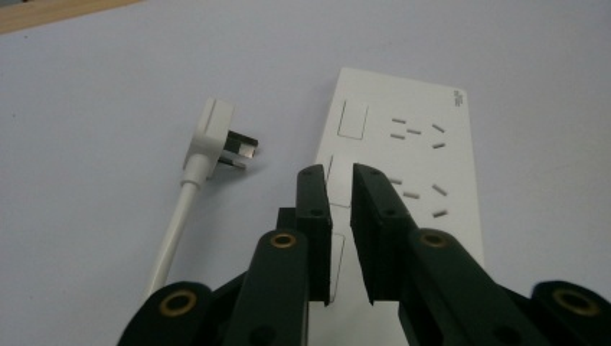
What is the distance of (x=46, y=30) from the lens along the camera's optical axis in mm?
259

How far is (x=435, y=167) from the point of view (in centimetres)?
16.5

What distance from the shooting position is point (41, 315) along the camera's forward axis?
13.8 centimetres

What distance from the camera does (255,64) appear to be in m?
0.248

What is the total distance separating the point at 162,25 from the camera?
0.274m

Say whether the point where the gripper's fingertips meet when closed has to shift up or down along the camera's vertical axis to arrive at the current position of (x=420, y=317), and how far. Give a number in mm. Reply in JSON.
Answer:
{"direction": "down", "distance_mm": 24}

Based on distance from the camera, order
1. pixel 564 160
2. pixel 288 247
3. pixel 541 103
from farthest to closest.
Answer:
pixel 541 103
pixel 564 160
pixel 288 247

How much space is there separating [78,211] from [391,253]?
17.0 cm

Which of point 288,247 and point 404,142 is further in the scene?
point 404,142

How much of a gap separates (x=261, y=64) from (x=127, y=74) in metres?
0.100

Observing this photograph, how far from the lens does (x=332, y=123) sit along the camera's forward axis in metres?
0.180

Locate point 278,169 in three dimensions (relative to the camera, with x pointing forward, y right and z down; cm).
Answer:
(19.0, -1.6, -0.2)

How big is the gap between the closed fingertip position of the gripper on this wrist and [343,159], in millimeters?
55

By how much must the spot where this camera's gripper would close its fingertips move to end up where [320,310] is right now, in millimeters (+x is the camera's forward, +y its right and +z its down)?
(8, -4, 46)

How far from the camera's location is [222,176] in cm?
18.5

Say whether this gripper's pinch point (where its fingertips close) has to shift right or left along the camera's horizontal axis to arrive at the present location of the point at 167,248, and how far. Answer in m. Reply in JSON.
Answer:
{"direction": "left", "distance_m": 0.068}

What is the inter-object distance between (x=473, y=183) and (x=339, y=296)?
0.092 meters

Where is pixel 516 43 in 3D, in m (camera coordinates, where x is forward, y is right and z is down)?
(0.285, 0.194, -0.119)

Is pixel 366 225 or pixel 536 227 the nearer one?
pixel 366 225

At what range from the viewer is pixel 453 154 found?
17.1 centimetres

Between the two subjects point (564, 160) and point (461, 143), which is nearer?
point (461, 143)

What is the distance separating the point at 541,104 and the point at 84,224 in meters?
0.316

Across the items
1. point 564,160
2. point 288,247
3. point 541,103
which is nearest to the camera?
point 288,247

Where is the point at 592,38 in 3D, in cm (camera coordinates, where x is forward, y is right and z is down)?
(29.6, 27.3, -12.9)

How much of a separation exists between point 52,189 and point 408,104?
213 millimetres

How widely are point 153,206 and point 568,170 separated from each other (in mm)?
256

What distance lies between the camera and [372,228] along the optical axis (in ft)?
0.264
